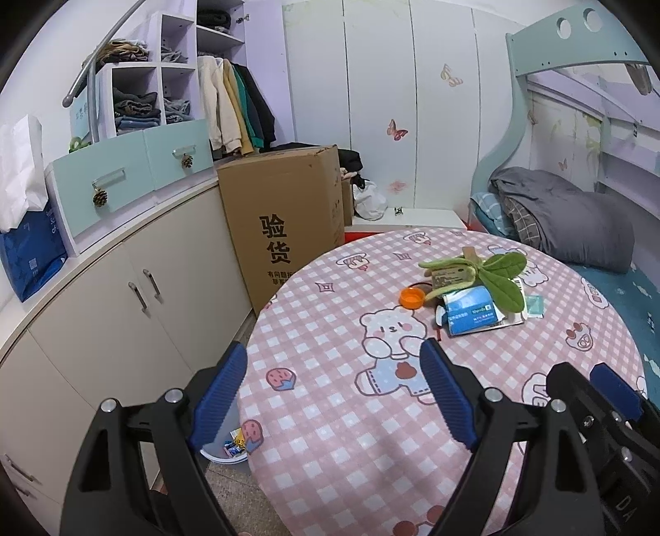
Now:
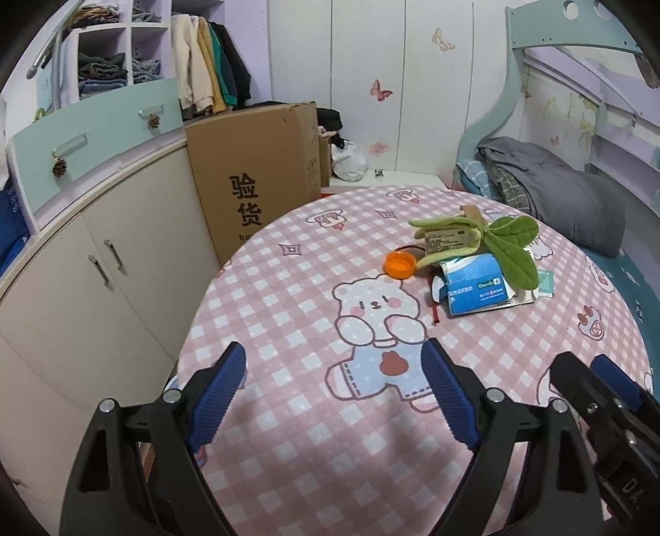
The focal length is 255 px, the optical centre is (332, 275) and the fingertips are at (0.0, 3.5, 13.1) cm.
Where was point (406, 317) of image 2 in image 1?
[416, 337]
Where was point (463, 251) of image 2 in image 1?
[461, 285]
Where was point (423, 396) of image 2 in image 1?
[427, 393]
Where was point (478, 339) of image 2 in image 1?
[472, 353]
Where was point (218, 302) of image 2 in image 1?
[269, 327]
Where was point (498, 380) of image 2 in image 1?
[488, 384]
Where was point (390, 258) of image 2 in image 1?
[404, 293]
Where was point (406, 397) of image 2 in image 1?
[414, 394]
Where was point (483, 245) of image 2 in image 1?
[477, 279]
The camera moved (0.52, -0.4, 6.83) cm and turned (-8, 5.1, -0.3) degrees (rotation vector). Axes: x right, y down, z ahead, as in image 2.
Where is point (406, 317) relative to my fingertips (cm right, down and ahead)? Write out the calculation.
Same point in image 1: (416, 337)
Lens distortion: too large to triangulate
Estimated depth ≈ 19.8 cm
Right of the camera ≈ 6.0 cm
Down from the camera ≈ 3.4 cm
From the fingertips = (right, down, depth) − fingertips = (6.0, 3.4, 19.8) − (0.0, 3.5, 13.1) = (6.0, -0.1, 6.7) cm
Between the fingers? no
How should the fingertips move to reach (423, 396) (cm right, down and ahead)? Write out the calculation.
Same point in image 1: (427, 393)
Lens distortion: too large to triangulate
Estimated depth ≈ 14.6 cm
Right of the camera ≈ 6.0 cm
Down from the camera ≈ 7.9 cm
From the fingertips = (right, down, depth) − fingertips = (6.0, 7.9, 14.6) − (0.0, 3.5, 13.1) = (6.0, 4.4, 1.5) cm
Between the fingers? no
